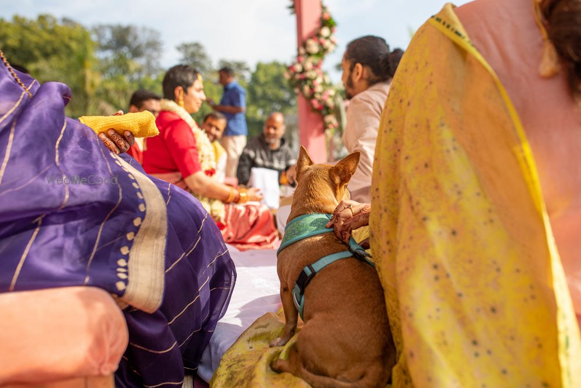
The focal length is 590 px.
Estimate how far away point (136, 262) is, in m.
1.391
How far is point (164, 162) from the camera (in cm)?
263.7
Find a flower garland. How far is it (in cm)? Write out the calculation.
Pixel: (201, 156)
Edge pixels: (171, 100), (222, 221)
Size in the image = √((222 − 171)² + (221 − 100)²) = 131 px
Physical size ≈ 62.0 cm
Distance from the camera = focal length × physical size / size in the image = 590 × 62.0 / 131 = 279.2 cm
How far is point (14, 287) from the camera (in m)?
1.253
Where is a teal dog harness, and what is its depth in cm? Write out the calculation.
Pixel: (310, 270)
Edge pixels: (302, 318), (321, 213)
Size in the image = √((321 − 302)² + (318 − 213)²) = 107 px
Physical size ≈ 29.3 cm
Distance from the camera = focal length × physical size / size in the image = 590 × 29.3 / 107 = 161.6 cm
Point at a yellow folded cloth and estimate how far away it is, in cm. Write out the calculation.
Pixel: (124, 123)
Edge pixels: (78, 120), (157, 127)
Size in the image = √((157 − 78)² + (127 − 120)²) = 79 px
Physical size ≈ 22.4 cm
Distance from the camera = focal length × physical size / size in the image = 590 × 22.4 / 79 = 167.3 cm
